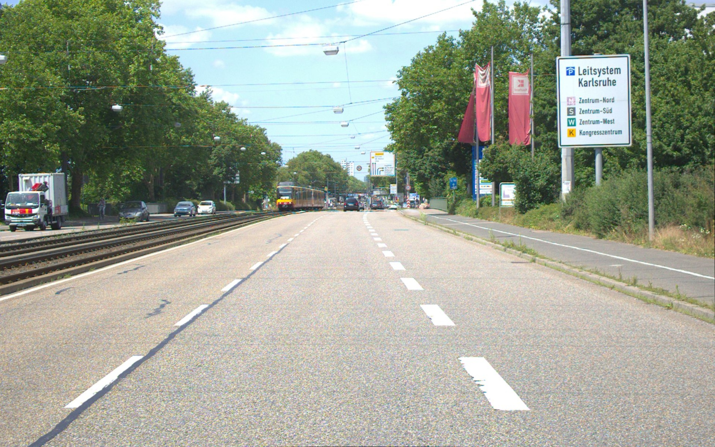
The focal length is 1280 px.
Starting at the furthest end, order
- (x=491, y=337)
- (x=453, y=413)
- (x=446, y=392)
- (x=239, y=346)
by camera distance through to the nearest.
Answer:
(x=491, y=337) → (x=239, y=346) → (x=446, y=392) → (x=453, y=413)

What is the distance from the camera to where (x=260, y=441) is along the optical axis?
7.80 meters

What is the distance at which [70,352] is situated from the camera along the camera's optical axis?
1205cm

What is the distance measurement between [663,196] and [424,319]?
60.8 feet

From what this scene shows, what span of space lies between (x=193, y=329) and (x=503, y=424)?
20.6 feet

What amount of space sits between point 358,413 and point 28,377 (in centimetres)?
318

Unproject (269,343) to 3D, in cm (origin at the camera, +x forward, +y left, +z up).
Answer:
(1288, 86, -125)

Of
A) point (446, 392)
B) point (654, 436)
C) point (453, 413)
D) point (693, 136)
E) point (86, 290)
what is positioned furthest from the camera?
point (693, 136)

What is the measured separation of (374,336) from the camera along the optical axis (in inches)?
525

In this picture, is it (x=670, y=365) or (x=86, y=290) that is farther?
(x=86, y=290)

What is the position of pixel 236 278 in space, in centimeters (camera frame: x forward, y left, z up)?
(2232, 208, -103)

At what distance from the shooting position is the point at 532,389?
981 cm

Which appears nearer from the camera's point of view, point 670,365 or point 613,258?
point 670,365

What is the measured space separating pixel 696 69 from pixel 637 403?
46764mm

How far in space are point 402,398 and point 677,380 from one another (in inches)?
96.6

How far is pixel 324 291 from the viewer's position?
63.9 ft

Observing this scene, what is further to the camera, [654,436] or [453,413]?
[453,413]

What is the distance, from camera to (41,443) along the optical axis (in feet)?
24.8

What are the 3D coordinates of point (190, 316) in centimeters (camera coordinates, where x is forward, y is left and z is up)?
(1550, 201, -117)

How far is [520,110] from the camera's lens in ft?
257

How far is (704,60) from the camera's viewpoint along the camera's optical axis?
51.3 metres

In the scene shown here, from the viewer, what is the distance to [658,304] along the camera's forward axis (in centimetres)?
1742

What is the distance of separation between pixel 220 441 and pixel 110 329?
656 cm
